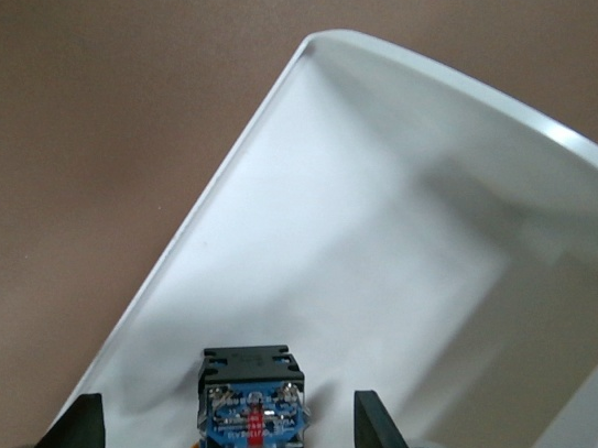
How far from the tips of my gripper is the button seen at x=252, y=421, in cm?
2.4
